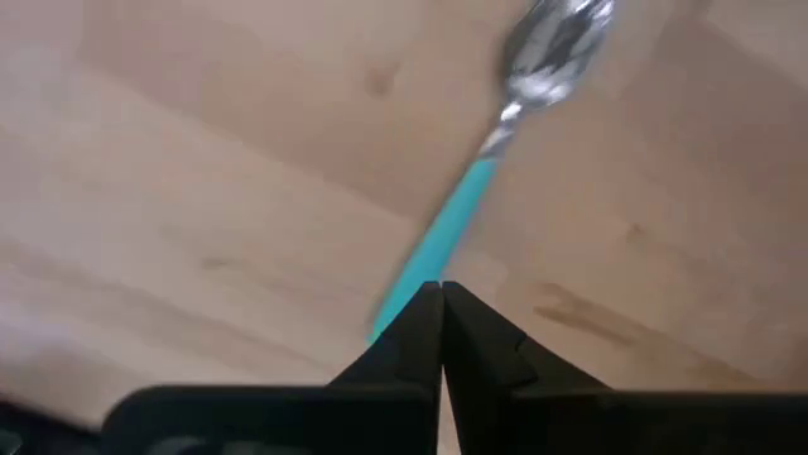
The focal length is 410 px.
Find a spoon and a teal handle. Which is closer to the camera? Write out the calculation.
Spoon: pixel (557, 36), depth ≈ 18.5 cm
Teal handle: pixel (431, 257), depth ≈ 21.6 cm
Compare the depths: 18.5 < 21.6
Answer: spoon
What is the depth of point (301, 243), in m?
0.21
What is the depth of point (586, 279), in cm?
22.1
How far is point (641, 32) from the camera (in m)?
0.19
